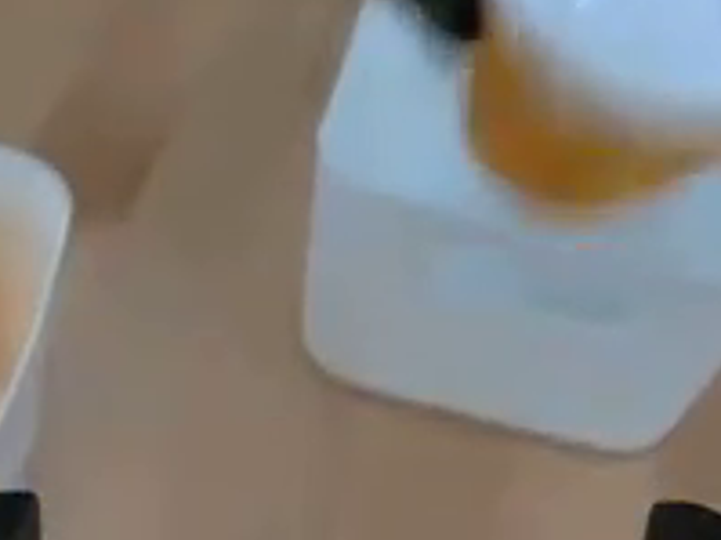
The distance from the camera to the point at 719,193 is 16.6 in.
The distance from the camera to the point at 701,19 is 4.9 in.
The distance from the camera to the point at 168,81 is 19.3 in.
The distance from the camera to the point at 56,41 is 19.4 in.
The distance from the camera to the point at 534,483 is 14.2 in.
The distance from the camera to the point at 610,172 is 5.6 in.
